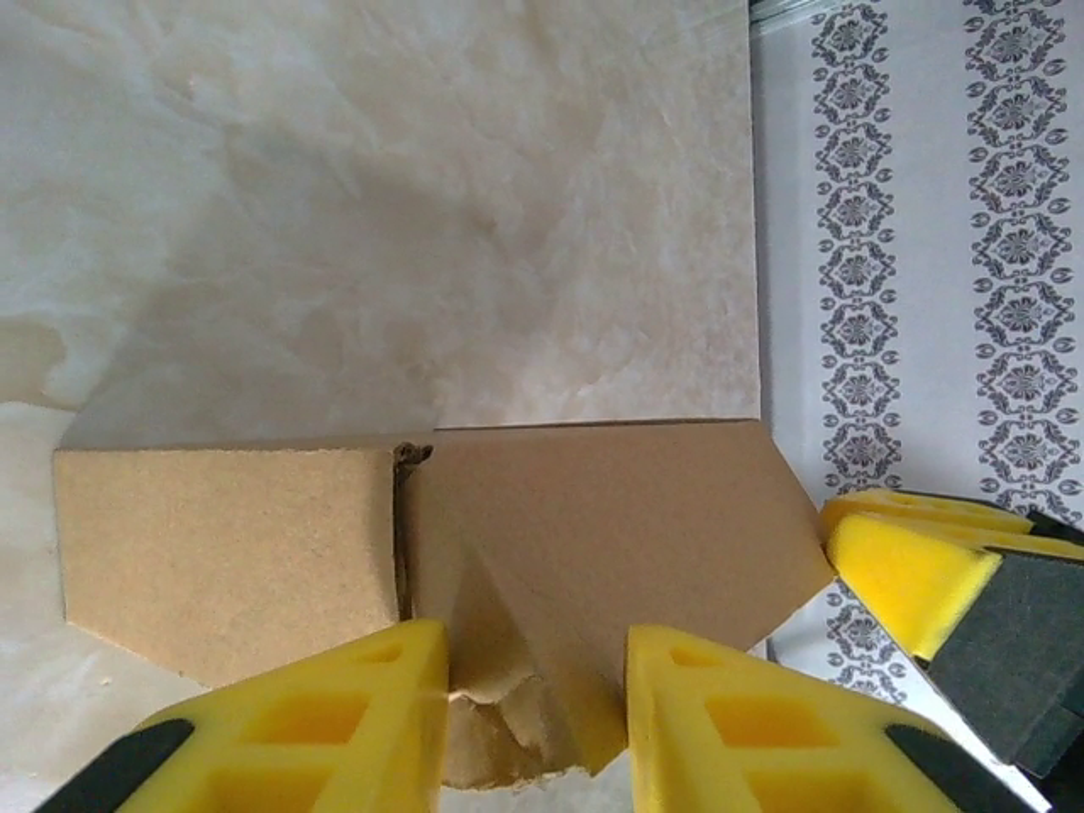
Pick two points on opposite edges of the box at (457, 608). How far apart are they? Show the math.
Actual span ≈ 19.7 cm
Edge pixels: (83, 627), (815, 591)
Apparent span = √((815 - 83)² + (627 - 591)²) = 733 px
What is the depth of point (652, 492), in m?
0.14
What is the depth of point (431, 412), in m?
0.30
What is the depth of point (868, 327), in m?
0.65
